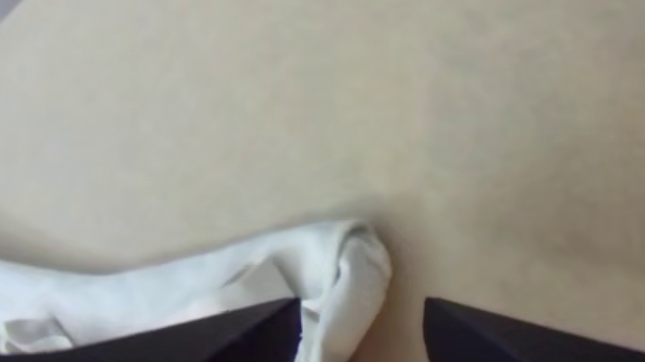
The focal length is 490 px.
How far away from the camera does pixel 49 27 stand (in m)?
0.30

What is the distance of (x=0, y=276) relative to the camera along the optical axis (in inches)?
8.47

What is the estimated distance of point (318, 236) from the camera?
5.50 inches

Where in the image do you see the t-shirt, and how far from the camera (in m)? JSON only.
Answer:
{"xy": [358, 261], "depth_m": 0.135}

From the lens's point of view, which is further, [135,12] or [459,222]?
[135,12]

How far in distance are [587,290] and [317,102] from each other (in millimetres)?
112

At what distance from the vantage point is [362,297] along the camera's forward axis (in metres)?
0.13

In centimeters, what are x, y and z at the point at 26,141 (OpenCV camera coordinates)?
(-19.6, -2.6, 27.9)

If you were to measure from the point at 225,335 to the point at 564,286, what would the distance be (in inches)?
3.96

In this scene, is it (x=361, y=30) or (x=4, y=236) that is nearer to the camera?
(x=361, y=30)

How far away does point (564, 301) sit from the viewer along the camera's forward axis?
0.409ft

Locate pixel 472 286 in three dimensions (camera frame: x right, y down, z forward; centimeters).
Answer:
(4.4, 3.1, 13.8)

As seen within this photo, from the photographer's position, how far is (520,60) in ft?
0.48

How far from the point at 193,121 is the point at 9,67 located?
0.778 ft

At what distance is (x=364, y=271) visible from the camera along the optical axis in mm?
135

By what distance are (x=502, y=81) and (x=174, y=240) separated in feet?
0.46

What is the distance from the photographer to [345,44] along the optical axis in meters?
0.18
